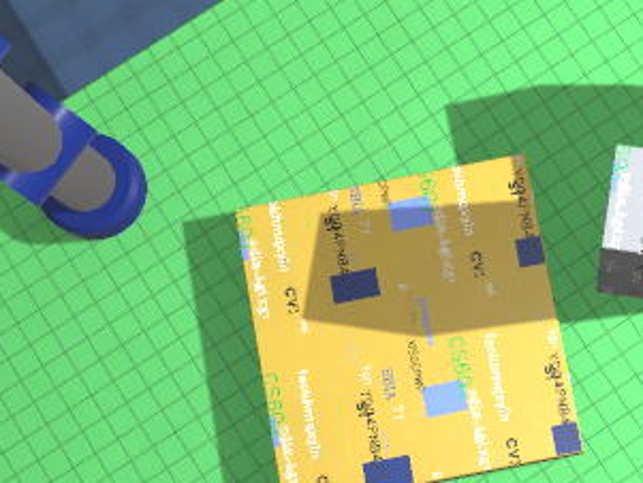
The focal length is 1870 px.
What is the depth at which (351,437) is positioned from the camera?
1237 mm

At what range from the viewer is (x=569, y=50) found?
129.4 centimetres

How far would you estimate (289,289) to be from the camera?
1.26 meters

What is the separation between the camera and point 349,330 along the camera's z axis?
1.25 m

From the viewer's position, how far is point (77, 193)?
123.0 centimetres

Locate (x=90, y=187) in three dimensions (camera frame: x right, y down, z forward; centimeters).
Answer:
(-14.9, -3.6, 123.7)

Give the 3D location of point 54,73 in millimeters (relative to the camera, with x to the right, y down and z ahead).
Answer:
(-311, -197, 2229)

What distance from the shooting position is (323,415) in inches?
48.87

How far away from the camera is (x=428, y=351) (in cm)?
123.9

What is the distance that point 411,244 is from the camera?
4.106ft

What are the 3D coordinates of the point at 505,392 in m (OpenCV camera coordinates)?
(0.121, 0.099, 1.228)

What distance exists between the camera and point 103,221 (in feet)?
4.20
